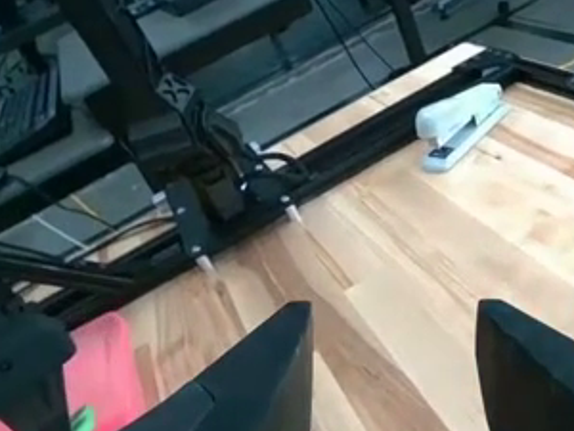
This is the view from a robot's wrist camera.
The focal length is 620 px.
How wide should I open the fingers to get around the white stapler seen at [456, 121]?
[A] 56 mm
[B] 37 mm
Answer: [A] 56 mm
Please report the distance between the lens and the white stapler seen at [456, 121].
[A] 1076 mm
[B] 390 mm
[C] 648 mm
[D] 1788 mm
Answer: [C] 648 mm
